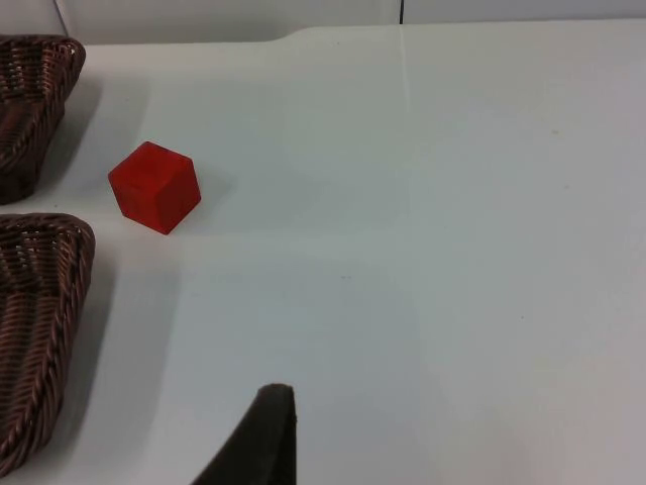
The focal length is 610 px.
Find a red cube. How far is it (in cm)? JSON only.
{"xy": [155, 189], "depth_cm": 49.4}
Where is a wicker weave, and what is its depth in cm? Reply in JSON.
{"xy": [45, 248], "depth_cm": 45.6}
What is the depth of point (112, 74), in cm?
68.1
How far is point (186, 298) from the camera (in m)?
0.481
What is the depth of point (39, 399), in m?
0.362
